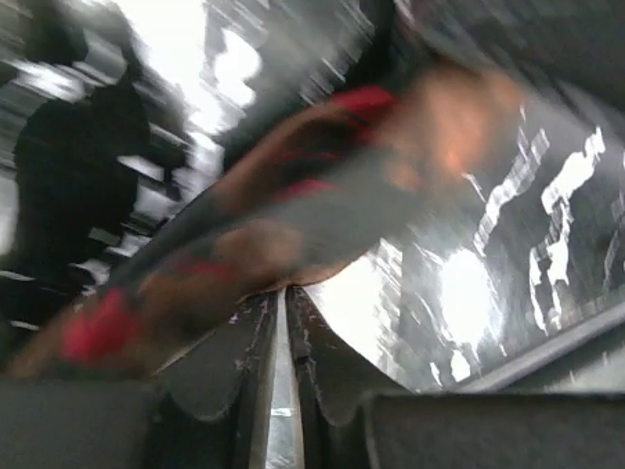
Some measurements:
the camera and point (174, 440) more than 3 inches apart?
No.
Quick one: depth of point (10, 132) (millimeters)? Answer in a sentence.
The distance between the lens and point (10, 132) is 100 millimeters.
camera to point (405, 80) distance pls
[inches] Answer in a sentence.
Along the camera's viewing axis, point (405, 80) is 5.3 inches out.
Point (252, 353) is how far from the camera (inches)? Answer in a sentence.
Point (252, 353) has a depth from the camera of 3.9 inches.
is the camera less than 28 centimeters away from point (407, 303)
Yes.
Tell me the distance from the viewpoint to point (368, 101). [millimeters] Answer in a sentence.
From where the picture was taken, point (368, 101) is about 131 millimeters away.
